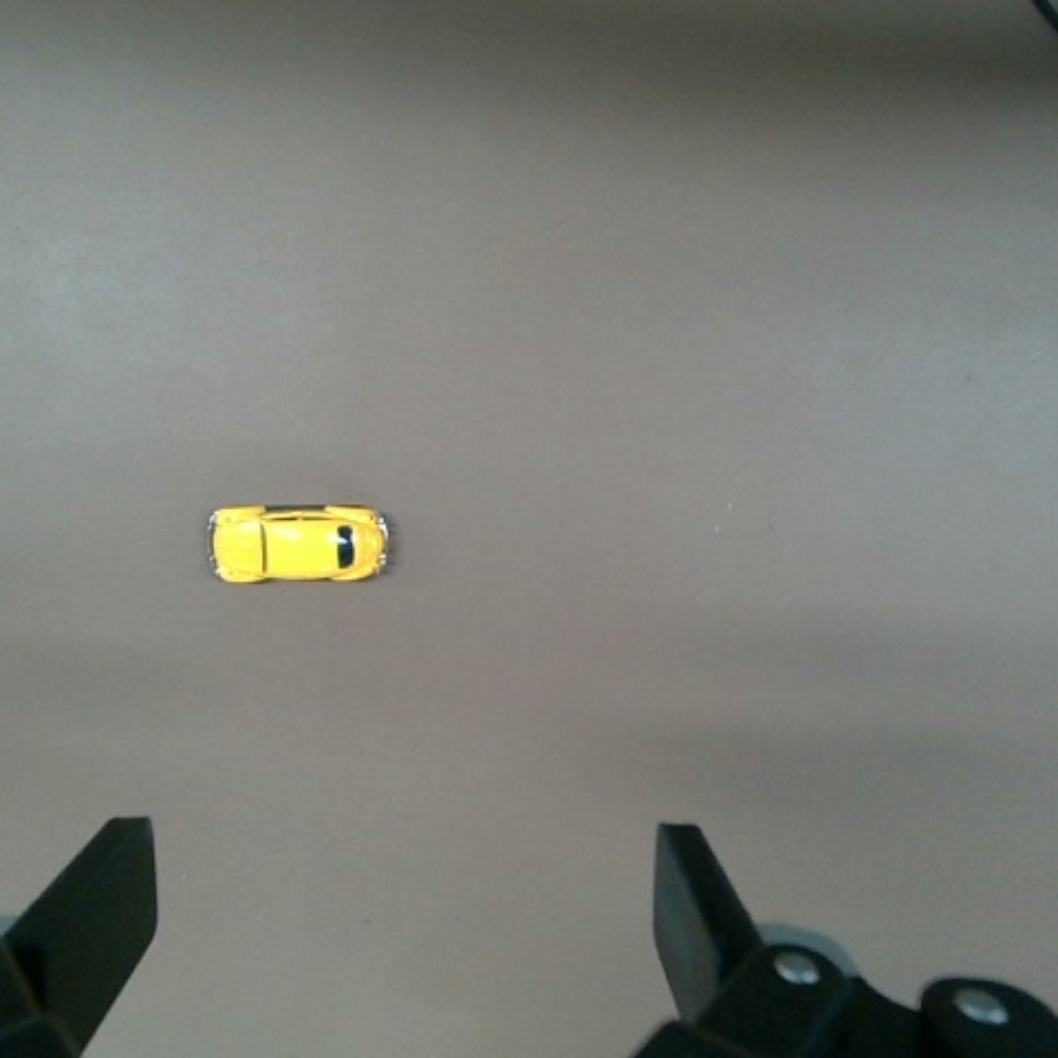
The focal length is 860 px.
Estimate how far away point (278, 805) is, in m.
0.559
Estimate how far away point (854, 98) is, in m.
0.505
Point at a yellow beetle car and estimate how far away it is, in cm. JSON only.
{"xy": [258, 545], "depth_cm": 50.8}
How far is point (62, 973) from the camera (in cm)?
11.6
